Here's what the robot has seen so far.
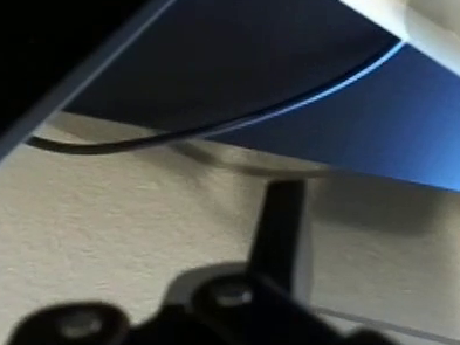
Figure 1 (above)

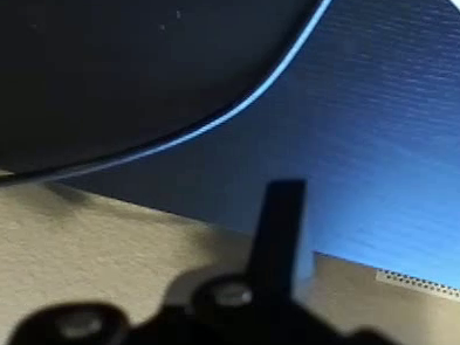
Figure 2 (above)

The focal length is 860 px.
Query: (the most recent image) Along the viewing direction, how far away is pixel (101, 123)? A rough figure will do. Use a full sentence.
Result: From the look of it, pixel (101, 123) is 53 cm from the camera.
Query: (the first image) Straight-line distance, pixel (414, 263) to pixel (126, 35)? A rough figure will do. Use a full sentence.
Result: Pixel (414, 263) and pixel (126, 35) are 47 cm apart.
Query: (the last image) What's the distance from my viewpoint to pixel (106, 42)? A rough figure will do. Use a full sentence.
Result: The z-distance from the camera to pixel (106, 42) is 50 cm.
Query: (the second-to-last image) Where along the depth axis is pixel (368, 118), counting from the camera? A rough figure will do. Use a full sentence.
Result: The camera sees pixel (368, 118) at a depth of 54 cm.
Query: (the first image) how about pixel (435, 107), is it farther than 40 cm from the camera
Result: Yes
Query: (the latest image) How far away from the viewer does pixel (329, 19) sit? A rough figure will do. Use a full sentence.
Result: Relative to the camera, pixel (329, 19) sits at a depth of 45 cm.
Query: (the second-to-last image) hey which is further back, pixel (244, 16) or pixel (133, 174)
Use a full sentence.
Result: Measured from the camera, the farther of pixel (244, 16) and pixel (133, 174) is pixel (133, 174).
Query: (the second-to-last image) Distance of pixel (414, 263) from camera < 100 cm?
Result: Yes
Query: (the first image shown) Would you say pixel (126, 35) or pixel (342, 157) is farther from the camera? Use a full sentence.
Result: As for pixel (126, 35) and pixel (342, 157), the farther away is pixel (342, 157).
